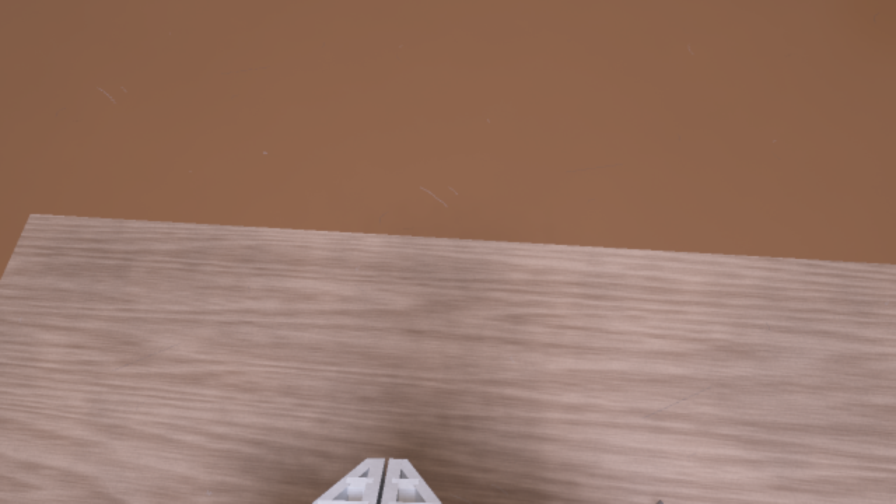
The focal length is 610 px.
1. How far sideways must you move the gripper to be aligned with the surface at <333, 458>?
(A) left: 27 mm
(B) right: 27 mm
A
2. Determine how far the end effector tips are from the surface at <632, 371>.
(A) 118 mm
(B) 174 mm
A
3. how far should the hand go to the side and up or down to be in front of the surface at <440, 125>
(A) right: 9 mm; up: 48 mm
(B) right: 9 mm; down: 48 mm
A
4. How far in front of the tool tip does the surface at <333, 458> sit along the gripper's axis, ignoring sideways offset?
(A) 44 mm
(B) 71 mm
B
